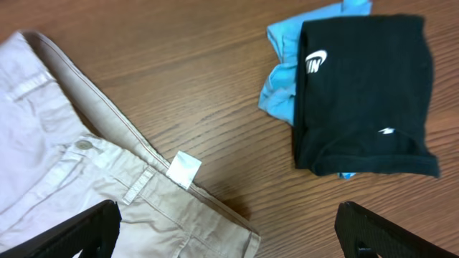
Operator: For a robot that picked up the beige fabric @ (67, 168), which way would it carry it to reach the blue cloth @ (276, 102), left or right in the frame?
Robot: right
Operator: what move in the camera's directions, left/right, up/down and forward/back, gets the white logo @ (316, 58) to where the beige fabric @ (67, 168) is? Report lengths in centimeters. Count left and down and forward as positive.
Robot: (31.8, 13.5, 4.3)
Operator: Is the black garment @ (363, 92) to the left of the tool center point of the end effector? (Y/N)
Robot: N
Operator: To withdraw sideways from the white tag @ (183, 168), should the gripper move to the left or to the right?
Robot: right
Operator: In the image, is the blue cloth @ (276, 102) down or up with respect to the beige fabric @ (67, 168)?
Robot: up
